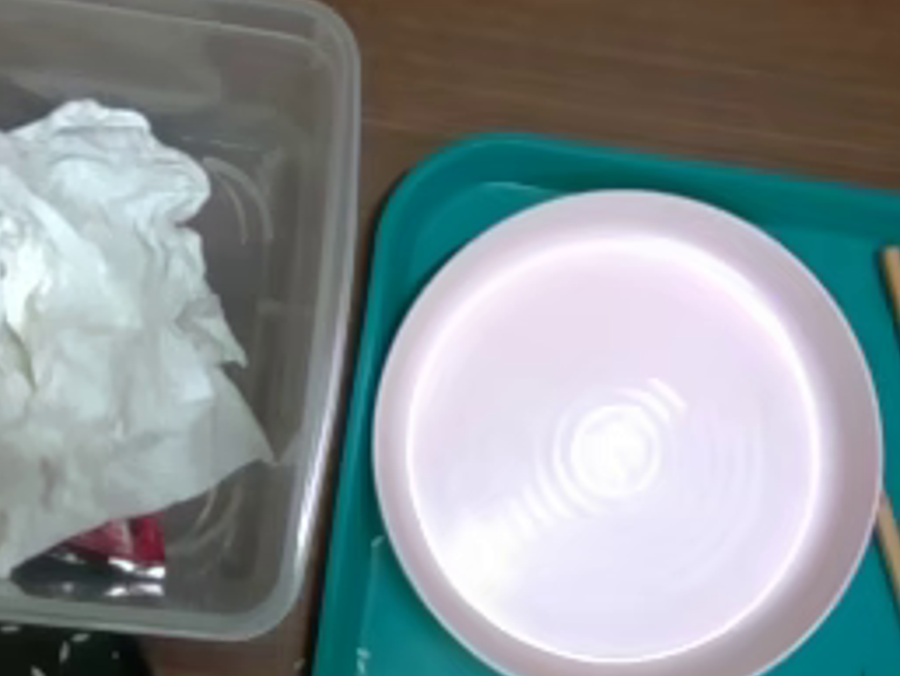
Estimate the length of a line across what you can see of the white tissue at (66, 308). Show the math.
Real span ≈ 13.6 cm
Endpoints: (26, 129), (113, 518)
Apparent span = √((113 - 26)² + (518 - 129)²) = 399 px
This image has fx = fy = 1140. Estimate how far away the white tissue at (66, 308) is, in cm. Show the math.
Depth = focal length × real span / apparent span = 1140 × 13.6 / 399 = 38.9 cm
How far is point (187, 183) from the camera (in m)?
0.41
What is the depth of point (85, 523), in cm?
37.8
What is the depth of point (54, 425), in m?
0.37
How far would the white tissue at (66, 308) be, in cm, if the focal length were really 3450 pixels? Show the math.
Depth = focal length × real span / apparent span = 3450 × 13.6 / 399 = 117.6 cm
